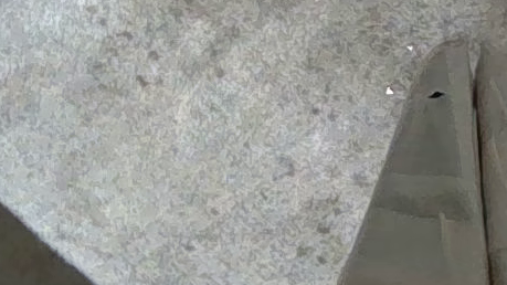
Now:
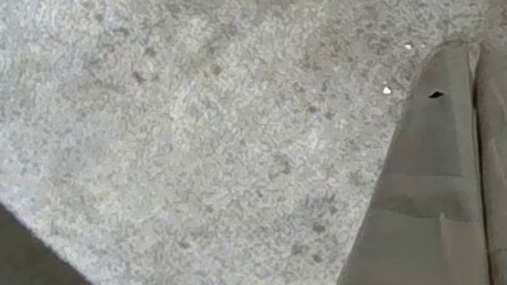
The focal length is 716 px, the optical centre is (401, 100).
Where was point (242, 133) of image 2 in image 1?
[246, 135]
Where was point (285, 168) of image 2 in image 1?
[289, 170]
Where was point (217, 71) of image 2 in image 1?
[220, 74]
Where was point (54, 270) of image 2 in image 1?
[61, 273]
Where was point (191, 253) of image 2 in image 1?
[197, 256]
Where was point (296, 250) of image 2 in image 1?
[301, 251]
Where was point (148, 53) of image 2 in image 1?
[152, 57]
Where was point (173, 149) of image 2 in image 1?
[178, 152]
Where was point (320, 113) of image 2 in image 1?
[324, 114]
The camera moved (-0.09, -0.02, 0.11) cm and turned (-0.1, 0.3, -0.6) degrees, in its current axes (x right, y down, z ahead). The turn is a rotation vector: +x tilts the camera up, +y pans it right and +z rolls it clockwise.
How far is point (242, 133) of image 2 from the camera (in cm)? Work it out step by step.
Match in image 1: (246, 135)
Lens distortion: small
With the camera's turn undone = (246, 135) rotated by (0.1, -0.3, 0.6) degrees = (242, 132)
Disparity in y = 132 - 133 = -1 px, too small to triangulate
Depth by eye ≈ 47.0 cm
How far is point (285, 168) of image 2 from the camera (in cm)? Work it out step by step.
Match in image 1: (289, 170)
Lens distortion: small
With the camera's turn undone = (289, 170) rotated by (0.1, -0.3, 0.6) degrees = (284, 168)
Disparity in x = 284 - 285 = -1 px, too small to triangulate
Depth by eye ≈ 47.9 cm
